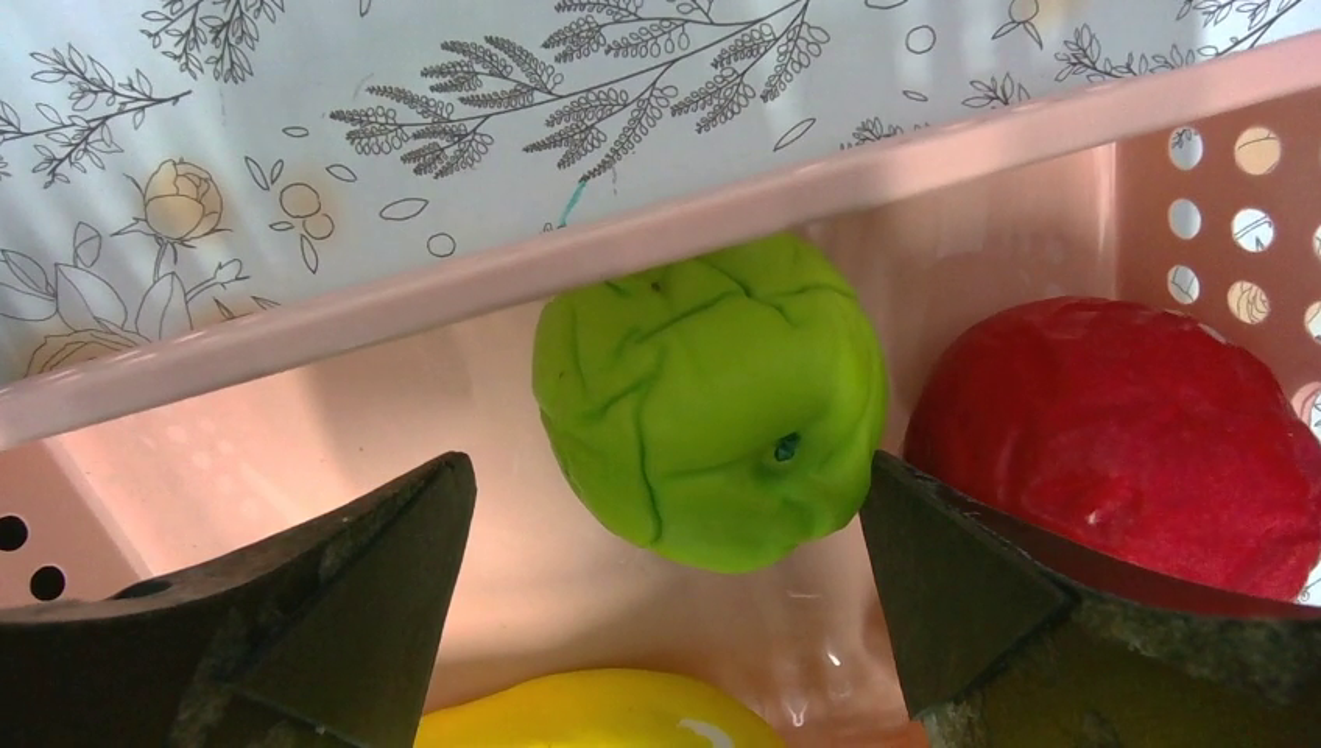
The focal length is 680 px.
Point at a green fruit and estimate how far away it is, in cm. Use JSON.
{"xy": [708, 365], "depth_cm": 10.6}
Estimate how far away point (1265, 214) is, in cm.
11.4
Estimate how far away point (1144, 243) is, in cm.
14.4
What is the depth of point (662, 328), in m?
0.109
